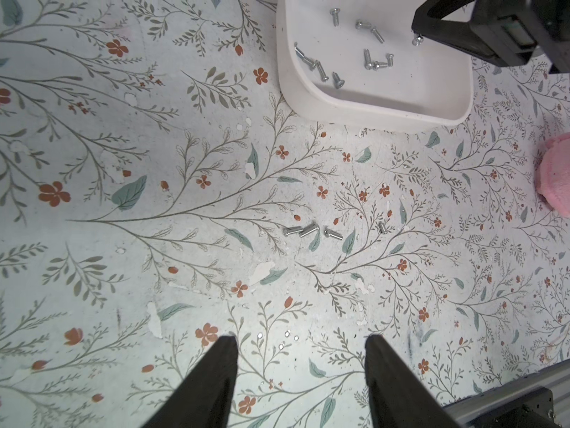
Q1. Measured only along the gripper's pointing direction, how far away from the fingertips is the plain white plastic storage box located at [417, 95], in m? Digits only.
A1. 0.304

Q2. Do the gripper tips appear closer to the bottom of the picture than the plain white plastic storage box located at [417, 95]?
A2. yes

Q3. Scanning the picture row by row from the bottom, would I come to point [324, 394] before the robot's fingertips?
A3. yes

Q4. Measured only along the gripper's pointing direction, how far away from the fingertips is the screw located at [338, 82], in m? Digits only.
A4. 0.259

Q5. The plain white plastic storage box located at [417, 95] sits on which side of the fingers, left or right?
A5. right

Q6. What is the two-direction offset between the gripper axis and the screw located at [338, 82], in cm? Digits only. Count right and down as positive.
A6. +4.0, -8.8

